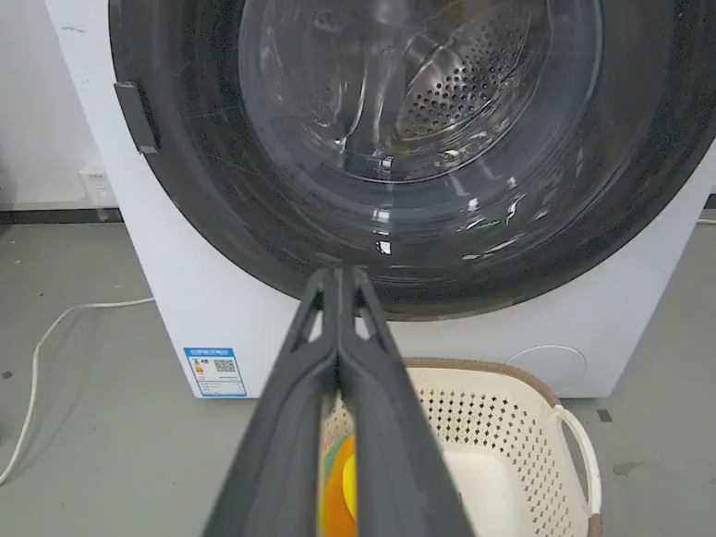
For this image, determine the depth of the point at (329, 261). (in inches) 18.0 inches
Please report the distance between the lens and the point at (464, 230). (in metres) 0.456 metres
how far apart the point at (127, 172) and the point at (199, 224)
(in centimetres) 9.0 centimetres
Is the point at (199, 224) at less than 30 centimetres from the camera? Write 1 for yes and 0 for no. 0
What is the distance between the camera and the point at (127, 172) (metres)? 0.440 metres
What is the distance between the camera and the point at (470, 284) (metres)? 0.464 metres
